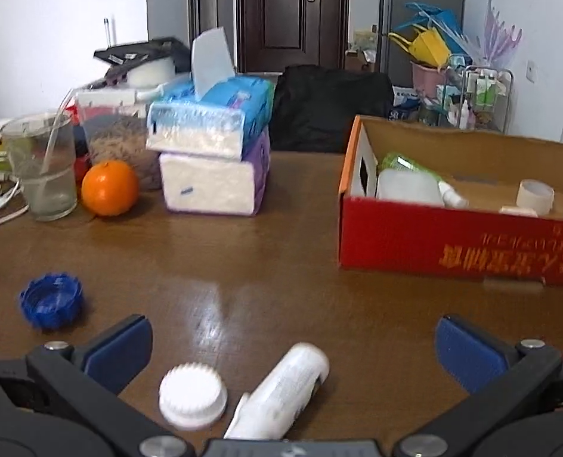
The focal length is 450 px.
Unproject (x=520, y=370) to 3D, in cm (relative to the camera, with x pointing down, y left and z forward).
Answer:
(3.0, -5.0, 8.0)

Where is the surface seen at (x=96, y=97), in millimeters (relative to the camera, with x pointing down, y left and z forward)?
(-144, 207, 452)

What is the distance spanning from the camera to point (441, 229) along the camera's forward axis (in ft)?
1.119

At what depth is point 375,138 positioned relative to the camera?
21.33 inches

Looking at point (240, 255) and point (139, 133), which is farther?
point (139, 133)

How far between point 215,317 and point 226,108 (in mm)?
197

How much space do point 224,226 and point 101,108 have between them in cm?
19.9

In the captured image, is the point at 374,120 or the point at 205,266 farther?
the point at 374,120

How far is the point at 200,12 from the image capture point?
3530mm

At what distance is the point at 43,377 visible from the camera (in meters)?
0.078

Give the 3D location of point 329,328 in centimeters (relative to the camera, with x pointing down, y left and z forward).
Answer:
(7.3, -3.5, 31.8)

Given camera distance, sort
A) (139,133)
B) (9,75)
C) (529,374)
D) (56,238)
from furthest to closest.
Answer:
(9,75) → (139,133) → (56,238) → (529,374)

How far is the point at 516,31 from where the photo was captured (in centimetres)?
172.8

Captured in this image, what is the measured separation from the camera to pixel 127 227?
1.453ft

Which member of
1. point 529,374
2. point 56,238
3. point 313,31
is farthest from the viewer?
point 313,31

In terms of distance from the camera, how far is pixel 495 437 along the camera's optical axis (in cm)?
5.9

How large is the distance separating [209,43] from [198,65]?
0.049m

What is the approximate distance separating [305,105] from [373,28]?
9.822ft

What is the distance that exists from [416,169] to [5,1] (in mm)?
3165

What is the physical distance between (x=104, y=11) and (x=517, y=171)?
2629mm

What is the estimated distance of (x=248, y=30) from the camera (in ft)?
14.443

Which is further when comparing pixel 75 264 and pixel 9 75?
pixel 9 75

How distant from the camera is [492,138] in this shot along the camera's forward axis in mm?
508
